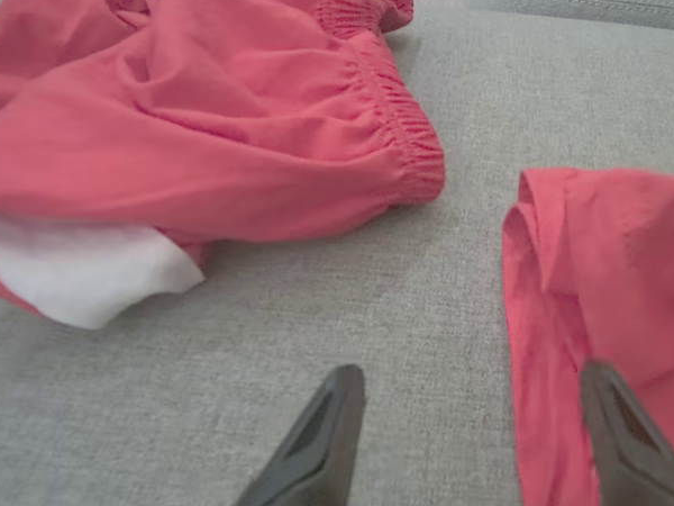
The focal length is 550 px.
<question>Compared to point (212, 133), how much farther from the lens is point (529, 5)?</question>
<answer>Looks like 33 centimeters.</answer>
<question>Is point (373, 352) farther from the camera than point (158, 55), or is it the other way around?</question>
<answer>Probably point (158, 55).</answer>
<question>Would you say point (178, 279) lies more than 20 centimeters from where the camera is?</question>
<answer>No.</answer>
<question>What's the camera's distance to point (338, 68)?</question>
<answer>18 centimeters.</answer>
